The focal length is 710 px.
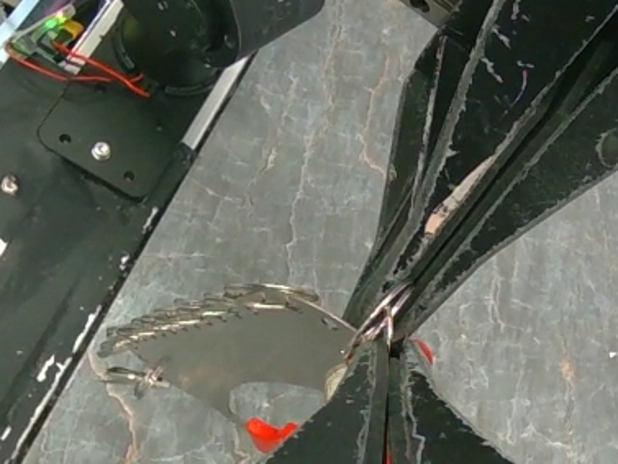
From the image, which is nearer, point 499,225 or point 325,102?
point 499,225

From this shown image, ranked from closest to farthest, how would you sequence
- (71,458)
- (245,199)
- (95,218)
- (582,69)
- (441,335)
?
(582,69), (71,458), (95,218), (245,199), (441,335)

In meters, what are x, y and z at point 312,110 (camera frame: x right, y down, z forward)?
(0.004, -0.086, 0.516)

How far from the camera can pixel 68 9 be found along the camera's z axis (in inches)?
17.83

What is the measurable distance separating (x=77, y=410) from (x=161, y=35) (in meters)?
0.21

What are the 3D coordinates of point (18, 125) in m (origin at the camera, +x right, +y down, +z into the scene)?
(-0.161, -0.059, 0.425)

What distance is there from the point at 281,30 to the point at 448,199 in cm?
25.4

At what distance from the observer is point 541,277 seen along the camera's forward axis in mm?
565

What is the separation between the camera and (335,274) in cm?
48.7

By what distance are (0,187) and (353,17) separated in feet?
0.93

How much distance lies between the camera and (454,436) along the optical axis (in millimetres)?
89

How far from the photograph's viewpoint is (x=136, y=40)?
43.1 cm

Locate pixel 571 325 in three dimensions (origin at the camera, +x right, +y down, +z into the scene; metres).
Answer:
(0.218, 0.077, 0.564)

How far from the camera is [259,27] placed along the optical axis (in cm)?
36.5

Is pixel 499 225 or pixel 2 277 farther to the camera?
pixel 2 277

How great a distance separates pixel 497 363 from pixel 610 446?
0.431ft

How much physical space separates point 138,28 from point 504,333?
0.33 meters

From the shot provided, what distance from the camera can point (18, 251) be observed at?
40.8 centimetres

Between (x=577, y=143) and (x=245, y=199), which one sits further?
(x=245, y=199)

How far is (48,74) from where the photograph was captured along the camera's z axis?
1.377 feet

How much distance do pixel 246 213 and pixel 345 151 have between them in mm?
92

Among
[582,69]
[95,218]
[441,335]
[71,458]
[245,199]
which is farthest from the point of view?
[441,335]

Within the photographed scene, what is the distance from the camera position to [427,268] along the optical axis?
0.15 metres
